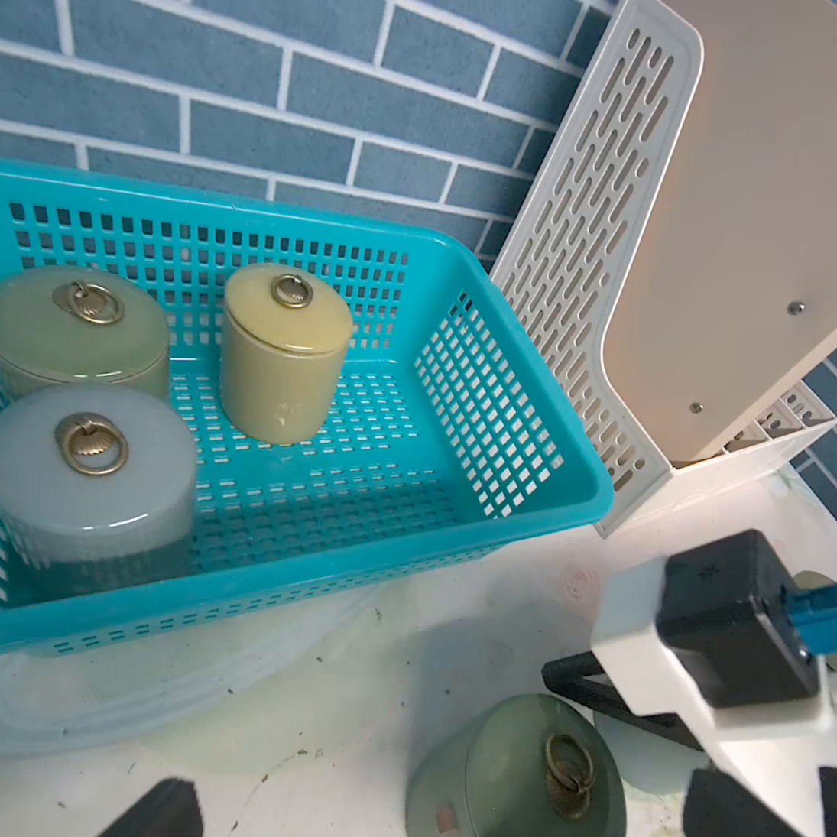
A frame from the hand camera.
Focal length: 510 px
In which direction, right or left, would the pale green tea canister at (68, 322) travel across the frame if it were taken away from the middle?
left
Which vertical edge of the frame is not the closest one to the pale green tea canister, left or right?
right
